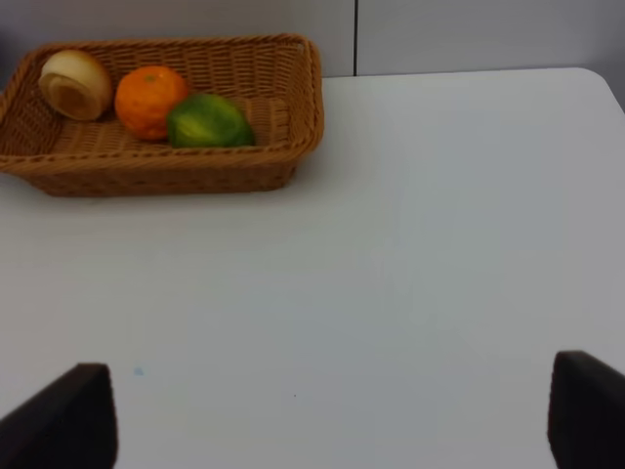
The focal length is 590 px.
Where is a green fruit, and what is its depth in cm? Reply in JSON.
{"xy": [207, 119], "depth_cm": 50.6}
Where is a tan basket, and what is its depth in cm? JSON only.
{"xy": [270, 73], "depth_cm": 62.1}
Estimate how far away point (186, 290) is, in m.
0.472
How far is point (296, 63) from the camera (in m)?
0.603
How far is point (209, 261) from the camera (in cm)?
49.2
